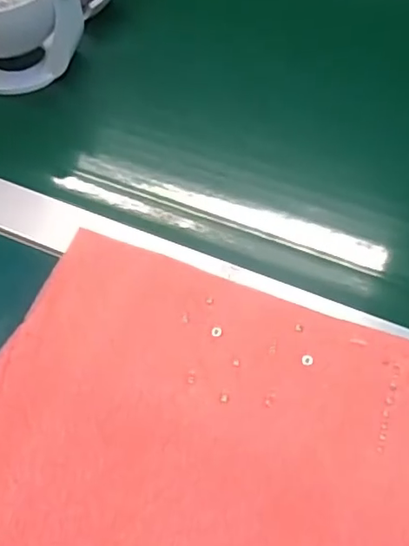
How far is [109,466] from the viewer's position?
11.12 inches

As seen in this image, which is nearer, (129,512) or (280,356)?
(129,512)

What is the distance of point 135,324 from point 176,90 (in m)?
0.456

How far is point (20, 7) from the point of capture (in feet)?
1.437

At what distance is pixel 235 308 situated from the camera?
0.339 m

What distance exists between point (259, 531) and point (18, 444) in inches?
5.13

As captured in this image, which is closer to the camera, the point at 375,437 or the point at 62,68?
the point at 375,437

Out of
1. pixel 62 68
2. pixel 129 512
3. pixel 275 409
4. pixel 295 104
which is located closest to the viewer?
pixel 129 512

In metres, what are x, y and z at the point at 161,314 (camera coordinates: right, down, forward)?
(-0.026, 0.025, 0.336)

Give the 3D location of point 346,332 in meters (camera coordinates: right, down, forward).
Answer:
(0.078, 0.034, 0.321)

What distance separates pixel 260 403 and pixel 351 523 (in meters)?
0.073

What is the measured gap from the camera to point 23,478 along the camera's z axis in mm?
279

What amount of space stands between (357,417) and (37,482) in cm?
16.7

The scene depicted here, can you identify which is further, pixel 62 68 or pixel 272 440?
pixel 62 68

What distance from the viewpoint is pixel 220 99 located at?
28.83 inches

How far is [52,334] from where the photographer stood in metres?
0.327

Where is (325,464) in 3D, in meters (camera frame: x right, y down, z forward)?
(0.060, 0.096, 0.282)

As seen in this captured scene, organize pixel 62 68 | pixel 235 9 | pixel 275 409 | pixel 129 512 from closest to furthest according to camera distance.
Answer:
pixel 129 512
pixel 275 409
pixel 62 68
pixel 235 9

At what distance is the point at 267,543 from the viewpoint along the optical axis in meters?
0.260

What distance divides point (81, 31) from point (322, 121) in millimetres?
372

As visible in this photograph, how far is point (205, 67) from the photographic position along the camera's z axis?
27.76 inches

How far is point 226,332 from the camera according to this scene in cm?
32.8

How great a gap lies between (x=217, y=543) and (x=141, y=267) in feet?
0.554
